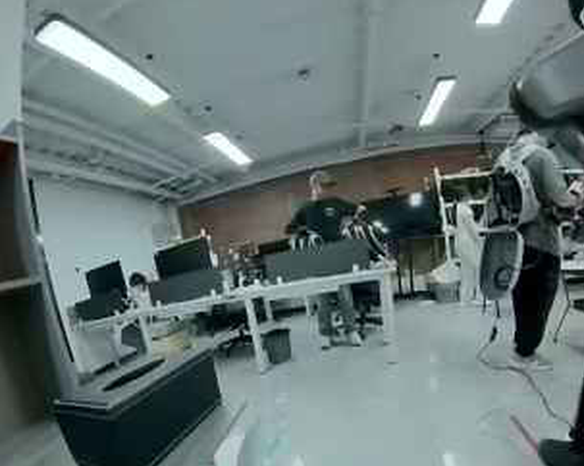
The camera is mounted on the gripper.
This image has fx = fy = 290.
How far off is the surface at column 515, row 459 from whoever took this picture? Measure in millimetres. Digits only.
841
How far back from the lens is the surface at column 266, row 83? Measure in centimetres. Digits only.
332.5
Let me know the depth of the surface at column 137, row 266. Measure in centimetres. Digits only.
452.5
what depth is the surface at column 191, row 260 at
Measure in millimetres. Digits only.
2659
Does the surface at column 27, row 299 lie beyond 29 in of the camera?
No
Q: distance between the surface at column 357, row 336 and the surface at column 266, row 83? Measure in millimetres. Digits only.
2948
